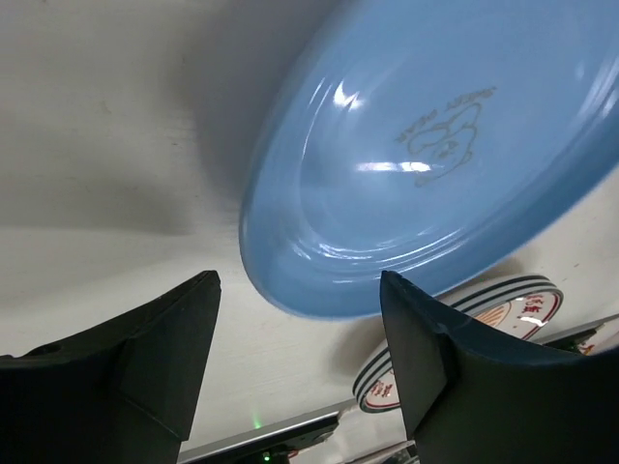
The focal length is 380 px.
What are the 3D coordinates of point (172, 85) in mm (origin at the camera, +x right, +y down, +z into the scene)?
(-39, -43, 106)

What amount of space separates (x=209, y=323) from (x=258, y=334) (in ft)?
0.342

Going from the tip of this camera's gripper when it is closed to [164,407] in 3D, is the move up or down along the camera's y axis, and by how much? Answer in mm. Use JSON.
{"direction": "down", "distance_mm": 27}

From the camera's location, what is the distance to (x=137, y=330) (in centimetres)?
8.8

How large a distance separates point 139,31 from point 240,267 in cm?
10.8

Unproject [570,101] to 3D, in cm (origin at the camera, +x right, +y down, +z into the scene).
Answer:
(12.4, -6.5, 18.0)

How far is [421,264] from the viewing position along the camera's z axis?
229mm

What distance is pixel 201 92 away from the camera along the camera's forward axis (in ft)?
0.363

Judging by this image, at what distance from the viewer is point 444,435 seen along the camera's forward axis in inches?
3.07

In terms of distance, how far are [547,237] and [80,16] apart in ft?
1.063

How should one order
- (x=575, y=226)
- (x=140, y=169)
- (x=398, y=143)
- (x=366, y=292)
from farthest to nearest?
(x=575, y=226) → (x=366, y=292) → (x=398, y=143) → (x=140, y=169)

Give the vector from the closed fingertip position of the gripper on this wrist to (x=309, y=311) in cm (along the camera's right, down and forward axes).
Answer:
(0.5, 1.9, 3.1)

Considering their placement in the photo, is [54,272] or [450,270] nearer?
[54,272]

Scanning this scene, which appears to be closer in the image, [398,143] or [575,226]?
[398,143]

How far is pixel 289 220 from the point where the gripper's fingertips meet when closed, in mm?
26

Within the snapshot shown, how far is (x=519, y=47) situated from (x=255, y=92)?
4.09 inches

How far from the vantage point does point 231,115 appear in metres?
0.120

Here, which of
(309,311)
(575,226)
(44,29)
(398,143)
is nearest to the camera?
(44,29)

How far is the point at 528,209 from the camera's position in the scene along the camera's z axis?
21.9 cm

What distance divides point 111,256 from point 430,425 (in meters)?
0.124

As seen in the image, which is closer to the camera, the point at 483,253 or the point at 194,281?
the point at 194,281

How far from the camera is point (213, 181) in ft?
0.446

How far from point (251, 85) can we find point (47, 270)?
0.100 m

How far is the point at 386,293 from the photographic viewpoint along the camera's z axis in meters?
0.135

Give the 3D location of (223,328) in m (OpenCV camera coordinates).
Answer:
(-0.050, 0.051, 0.214)

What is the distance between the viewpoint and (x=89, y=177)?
0.384 feet

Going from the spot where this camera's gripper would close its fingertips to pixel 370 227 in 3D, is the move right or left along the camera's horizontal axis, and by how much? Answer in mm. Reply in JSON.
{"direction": "right", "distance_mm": 36}
